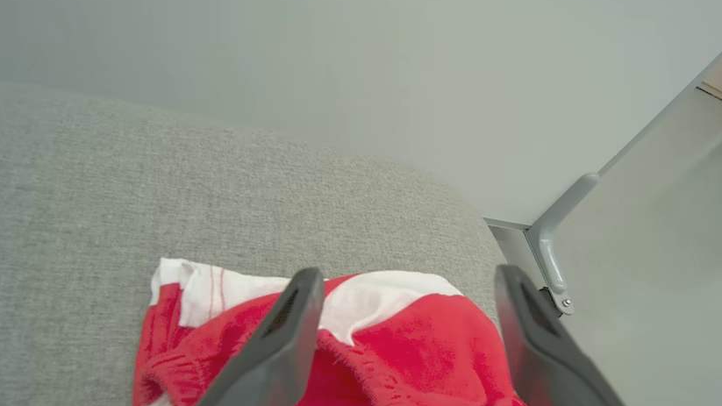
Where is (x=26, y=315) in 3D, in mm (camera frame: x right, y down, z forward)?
(-128, 43, 168)

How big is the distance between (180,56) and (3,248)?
394mm

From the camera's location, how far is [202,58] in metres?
0.531

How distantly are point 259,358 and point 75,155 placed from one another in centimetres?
20.5

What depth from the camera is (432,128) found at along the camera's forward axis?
2.160 ft

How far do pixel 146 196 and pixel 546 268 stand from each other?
2.620ft

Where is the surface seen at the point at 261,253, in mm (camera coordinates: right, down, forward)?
(-53, 27, 234)

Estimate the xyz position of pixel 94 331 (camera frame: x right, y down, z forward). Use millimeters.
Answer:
(-106, 51, 174)

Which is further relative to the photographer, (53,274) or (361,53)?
(361,53)

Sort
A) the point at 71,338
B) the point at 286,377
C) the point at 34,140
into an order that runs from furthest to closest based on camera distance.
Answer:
1. the point at 34,140
2. the point at 71,338
3. the point at 286,377

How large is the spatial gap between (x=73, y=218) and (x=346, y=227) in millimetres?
141

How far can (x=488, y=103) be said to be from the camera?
63.9cm

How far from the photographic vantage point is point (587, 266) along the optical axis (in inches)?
40.03

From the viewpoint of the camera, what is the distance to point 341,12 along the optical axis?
1.697ft

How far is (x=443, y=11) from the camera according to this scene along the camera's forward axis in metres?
0.534

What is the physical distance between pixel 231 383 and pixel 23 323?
0.463 ft

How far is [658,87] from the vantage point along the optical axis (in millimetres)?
658

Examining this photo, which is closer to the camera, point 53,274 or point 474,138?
point 53,274

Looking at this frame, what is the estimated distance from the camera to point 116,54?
0.512 m

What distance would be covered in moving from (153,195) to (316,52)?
0.365 metres

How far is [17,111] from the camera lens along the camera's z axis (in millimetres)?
238

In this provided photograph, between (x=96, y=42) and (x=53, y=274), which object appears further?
(x=96, y=42)

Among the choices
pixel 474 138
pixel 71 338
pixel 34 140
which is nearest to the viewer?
pixel 71 338
